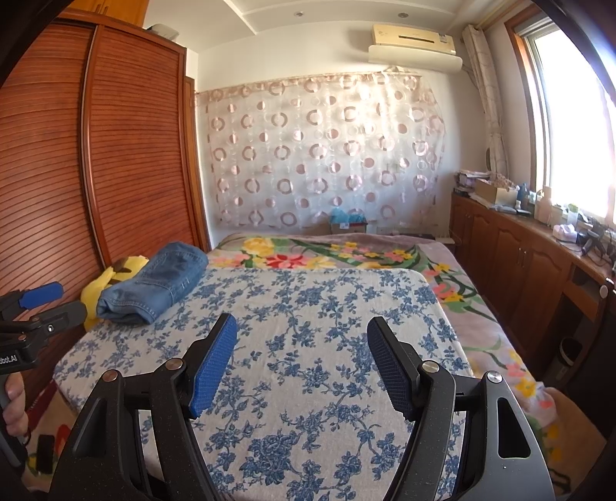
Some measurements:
The spot at (x=212, y=246) lies at roughly 251 centimeters from the camera.
The depth of the spot at (x=263, y=264) is 122 centimeters.
The actual distance between the spot at (x=322, y=304) and the spot at (x=323, y=207) is close to 182 centimeters.
Taking depth into account, the spot at (x=263, y=264) and the spot at (x=433, y=127) are 188 centimeters apart.
The depth of the spot at (x=499, y=271) is 116 centimeters.
The camera is separated from the spot at (x=245, y=282) by 51 centimeters.
